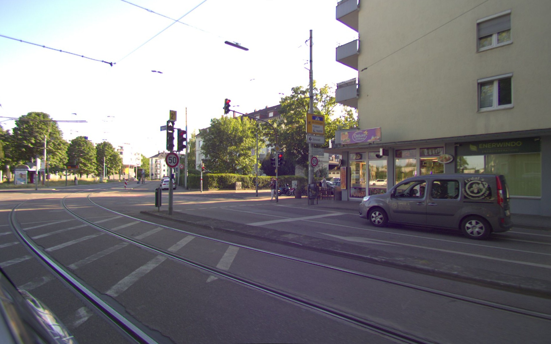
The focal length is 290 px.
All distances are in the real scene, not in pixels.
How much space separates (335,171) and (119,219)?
7187cm

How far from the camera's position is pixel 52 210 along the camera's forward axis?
1263 centimetres

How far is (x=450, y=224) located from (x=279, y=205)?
9926mm

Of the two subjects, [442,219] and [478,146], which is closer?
[442,219]

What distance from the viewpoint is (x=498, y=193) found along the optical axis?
733cm

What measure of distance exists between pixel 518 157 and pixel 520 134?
1609 mm

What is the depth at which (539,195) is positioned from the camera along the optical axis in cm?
1170

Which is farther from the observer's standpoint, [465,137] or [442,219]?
[465,137]

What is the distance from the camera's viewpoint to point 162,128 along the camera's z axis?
11.5m

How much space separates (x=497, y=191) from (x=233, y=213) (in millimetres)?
9006

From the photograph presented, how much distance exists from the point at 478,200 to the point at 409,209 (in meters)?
1.76

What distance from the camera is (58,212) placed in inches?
473

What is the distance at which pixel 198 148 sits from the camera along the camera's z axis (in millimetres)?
79278

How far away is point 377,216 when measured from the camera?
9.45 meters

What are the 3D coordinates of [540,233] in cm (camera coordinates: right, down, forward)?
(798, 180, 848)

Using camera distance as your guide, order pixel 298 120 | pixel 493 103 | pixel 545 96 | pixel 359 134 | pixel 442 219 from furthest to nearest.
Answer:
pixel 298 120, pixel 359 134, pixel 493 103, pixel 545 96, pixel 442 219

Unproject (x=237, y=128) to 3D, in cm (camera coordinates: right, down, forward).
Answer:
(-484, -600, 4133)

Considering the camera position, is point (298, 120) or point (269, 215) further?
point (298, 120)

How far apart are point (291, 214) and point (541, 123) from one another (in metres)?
10.7

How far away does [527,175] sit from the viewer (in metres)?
12.3

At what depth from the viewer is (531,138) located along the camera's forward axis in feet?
39.0

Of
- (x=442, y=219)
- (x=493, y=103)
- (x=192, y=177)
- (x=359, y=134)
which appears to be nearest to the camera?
(x=442, y=219)

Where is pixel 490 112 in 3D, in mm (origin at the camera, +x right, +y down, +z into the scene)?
(9807, -2545, 12836)
